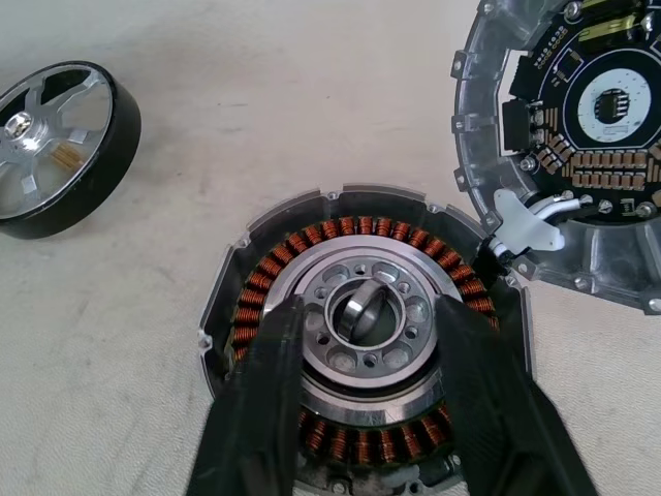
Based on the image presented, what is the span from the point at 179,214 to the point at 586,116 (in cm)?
14.4

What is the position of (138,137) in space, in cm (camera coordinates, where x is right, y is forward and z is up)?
(-8.4, 18.3, 5.0)

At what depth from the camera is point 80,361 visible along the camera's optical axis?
0.131 m

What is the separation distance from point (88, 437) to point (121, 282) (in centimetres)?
5.4

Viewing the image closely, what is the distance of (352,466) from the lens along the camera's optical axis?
86 millimetres

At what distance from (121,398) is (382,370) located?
0.083 m

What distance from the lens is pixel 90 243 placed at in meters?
0.162

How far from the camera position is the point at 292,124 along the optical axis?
0.204 metres

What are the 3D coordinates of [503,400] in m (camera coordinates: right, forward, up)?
(0.028, 0.063, -0.024)

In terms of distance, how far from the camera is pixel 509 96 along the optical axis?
0.105 m

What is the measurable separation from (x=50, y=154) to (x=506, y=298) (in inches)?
7.25

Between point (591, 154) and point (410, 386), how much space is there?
0.068 meters

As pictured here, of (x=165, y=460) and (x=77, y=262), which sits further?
(x=77, y=262)

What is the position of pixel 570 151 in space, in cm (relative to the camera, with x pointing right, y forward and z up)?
(5.9, 9.7, 2.3)

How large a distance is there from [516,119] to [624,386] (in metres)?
0.086

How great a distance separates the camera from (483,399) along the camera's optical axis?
0.066 meters

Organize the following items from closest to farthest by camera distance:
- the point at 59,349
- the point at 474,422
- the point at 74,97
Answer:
the point at 474,422
the point at 59,349
the point at 74,97

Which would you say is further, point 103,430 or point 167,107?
point 167,107

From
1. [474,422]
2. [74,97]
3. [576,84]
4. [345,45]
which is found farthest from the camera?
[345,45]

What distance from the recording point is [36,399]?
124 mm

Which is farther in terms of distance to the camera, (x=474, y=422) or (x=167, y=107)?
(x=167, y=107)

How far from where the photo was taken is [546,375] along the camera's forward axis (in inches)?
4.86

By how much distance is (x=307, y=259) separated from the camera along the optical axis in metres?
0.107
